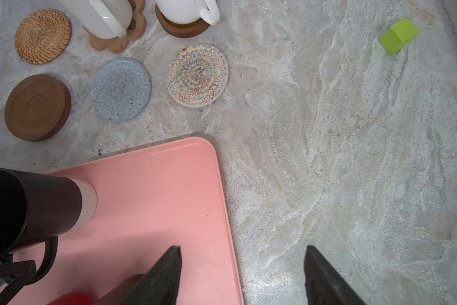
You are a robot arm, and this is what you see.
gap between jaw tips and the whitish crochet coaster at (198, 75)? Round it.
28 cm
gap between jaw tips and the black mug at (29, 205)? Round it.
24 cm
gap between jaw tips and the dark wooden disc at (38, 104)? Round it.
43 cm
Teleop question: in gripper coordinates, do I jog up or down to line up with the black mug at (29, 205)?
down
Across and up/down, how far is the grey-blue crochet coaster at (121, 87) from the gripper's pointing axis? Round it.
left by 20 cm, then up by 3 cm
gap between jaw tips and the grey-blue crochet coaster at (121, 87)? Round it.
34 cm
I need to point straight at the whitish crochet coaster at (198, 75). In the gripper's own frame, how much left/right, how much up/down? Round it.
left by 6 cm, then up by 5 cm
